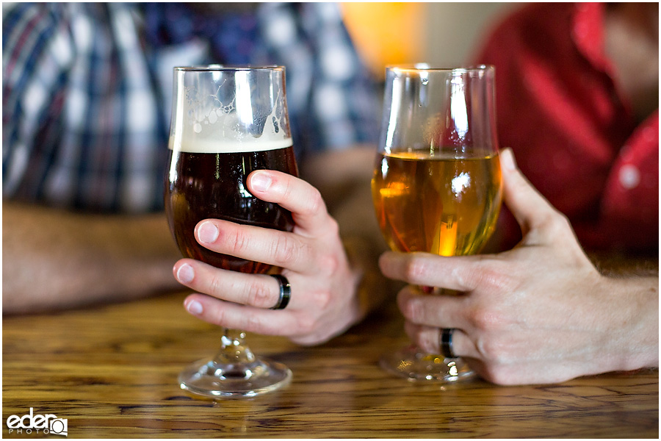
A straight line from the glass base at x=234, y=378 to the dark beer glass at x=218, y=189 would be 11.4 centimetres long.
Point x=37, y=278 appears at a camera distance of 68.7 centimetres.
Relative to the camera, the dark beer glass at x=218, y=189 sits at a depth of 51.8 centimetres.
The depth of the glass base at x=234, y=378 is 54.8 centimetres.
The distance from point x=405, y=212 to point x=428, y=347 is 8.3 centimetres.
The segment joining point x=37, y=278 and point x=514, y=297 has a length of 35.5 centimetres.
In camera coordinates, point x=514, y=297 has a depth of 53.9 centimetres.
